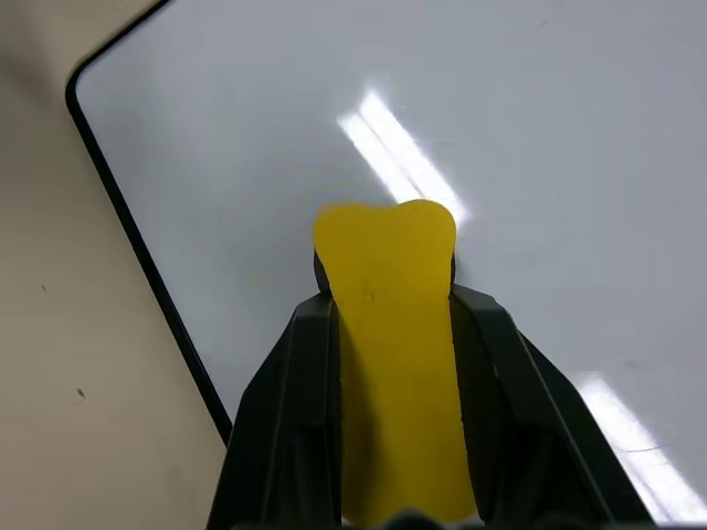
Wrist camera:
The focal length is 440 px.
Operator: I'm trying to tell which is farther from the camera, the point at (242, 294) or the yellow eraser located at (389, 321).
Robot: the point at (242, 294)
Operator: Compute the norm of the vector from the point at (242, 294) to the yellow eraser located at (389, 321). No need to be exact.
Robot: about 7 centimetres
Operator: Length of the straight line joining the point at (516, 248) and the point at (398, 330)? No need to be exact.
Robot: about 6 centimetres
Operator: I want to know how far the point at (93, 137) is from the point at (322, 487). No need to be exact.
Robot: about 16 centimetres
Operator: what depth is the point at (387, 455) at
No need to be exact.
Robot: about 8 centimetres
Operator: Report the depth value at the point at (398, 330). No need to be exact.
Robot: about 9 centimetres
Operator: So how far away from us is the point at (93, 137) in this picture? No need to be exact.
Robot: about 16 centimetres
